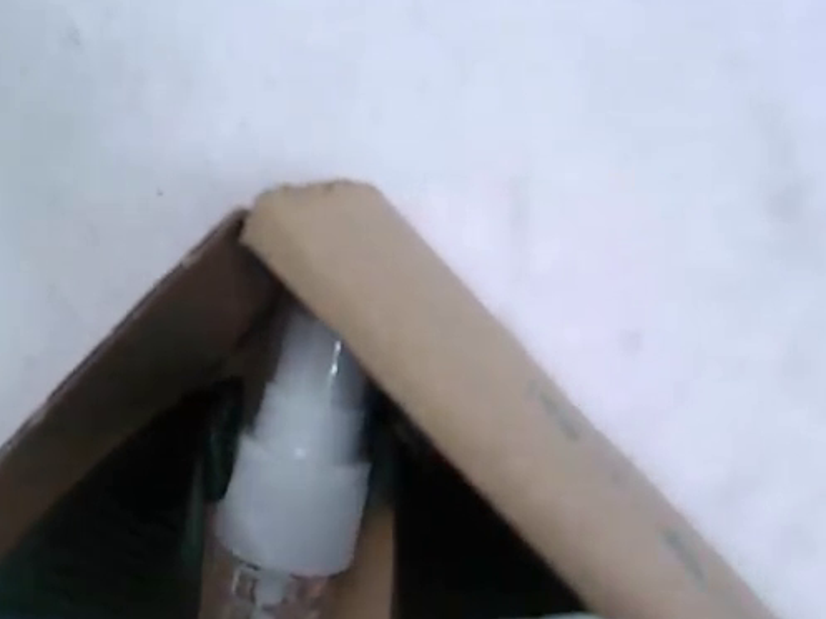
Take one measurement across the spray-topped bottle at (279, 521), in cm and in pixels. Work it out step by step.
Actual size ~ 2.3 cm
Edges: (218, 512), (356, 533)
Size in the image = sqrt((356 - 218)**2 + (533 - 512)**2) = 140 px
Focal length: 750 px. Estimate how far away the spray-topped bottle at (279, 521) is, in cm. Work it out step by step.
Depth = focal length * actual size / size in the image = 750 * 2.3 / 140 = 12.3 cm
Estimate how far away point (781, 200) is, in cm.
10.5
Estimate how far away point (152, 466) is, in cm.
11.1
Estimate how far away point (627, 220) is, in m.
0.112
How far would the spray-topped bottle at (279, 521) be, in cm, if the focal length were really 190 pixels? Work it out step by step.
Depth = focal length * actual size / size in the image = 190 * 2.3 / 140 = 3.1 cm
